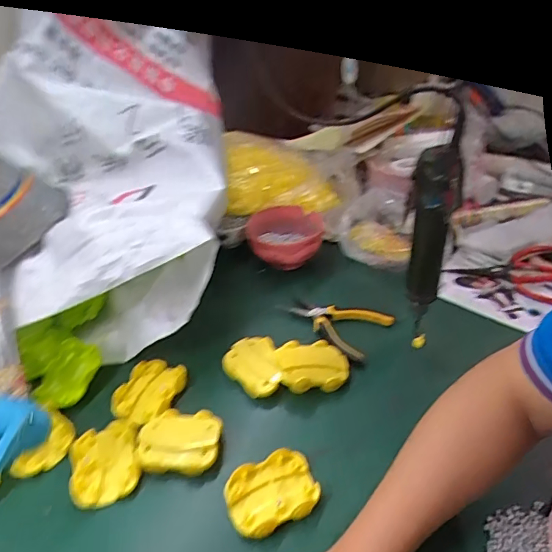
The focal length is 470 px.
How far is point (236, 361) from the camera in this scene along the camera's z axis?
0.579 meters

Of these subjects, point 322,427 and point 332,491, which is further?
point 322,427

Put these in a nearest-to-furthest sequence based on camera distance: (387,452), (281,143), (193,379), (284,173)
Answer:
1. (387,452)
2. (193,379)
3. (284,173)
4. (281,143)

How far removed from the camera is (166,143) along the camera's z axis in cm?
66.3

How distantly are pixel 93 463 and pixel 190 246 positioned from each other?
0.247m

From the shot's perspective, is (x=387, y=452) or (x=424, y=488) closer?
(x=424, y=488)

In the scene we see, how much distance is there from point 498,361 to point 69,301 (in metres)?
0.445

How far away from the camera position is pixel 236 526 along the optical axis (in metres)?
0.433

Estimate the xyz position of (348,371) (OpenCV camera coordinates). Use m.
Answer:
(0.089, 0.116, 0.565)

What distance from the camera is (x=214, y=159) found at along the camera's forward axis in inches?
26.35

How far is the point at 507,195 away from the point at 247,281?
20.82 inches

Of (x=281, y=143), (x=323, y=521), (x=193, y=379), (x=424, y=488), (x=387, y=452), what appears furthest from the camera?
(x=281, y=143)

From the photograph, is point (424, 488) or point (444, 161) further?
point (444, 161)

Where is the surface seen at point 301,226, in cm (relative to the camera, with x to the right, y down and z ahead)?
(4.5, -8.6, 80.6)

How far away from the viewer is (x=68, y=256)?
54.9 centimetres

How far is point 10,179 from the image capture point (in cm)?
57.6

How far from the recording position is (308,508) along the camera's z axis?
0.437 metres

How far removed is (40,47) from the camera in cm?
62.6

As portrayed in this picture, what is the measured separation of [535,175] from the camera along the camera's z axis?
0.921 metres

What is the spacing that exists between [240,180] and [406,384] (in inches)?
17.16

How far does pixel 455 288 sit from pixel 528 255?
130 millimetres

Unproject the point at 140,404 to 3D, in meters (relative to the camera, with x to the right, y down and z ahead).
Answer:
(-0.156, 0.149, 0.538)

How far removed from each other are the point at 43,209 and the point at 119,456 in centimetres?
32.2
